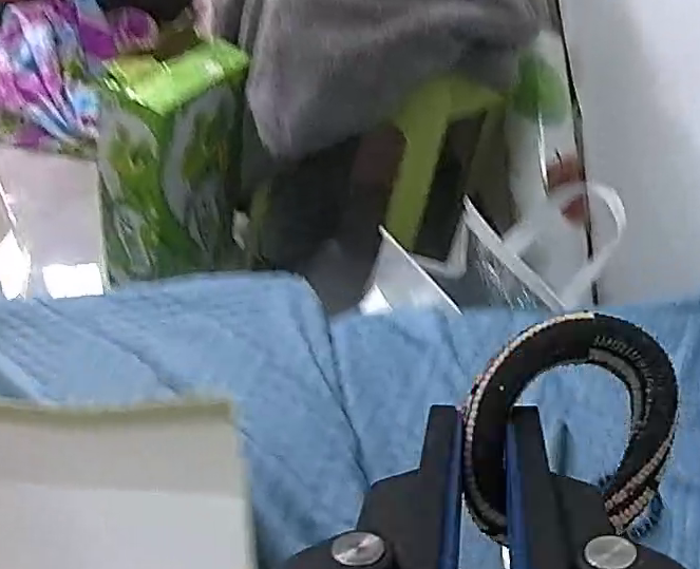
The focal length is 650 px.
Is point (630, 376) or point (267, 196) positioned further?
point (267, 196)

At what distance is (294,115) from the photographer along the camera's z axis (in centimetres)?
71.0

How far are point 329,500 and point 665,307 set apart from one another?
0.36 m

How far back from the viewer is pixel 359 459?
381mm

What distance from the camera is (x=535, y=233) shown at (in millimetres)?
720

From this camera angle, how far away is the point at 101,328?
1.382ft

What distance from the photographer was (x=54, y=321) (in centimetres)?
41.9

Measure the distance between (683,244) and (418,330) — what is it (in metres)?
0.41

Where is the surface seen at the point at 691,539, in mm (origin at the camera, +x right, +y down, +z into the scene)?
(225, 180, 375)

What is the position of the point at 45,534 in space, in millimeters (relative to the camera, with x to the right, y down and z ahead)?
(-177, 138, 318)

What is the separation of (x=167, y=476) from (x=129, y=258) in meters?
0.61

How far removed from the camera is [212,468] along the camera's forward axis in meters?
0.31

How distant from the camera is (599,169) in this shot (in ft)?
2.70

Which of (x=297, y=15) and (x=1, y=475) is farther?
(x=297, y=15)

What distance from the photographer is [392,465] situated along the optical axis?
0.38m

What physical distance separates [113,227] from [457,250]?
18.60 inches

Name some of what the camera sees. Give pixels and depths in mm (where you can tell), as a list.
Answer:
- black-and-tan patterned bracelet (632, 377)
- green carton (173, 155): 766 mm

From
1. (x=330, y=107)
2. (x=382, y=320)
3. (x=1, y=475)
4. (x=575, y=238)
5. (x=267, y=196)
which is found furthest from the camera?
(x=267, y=196)
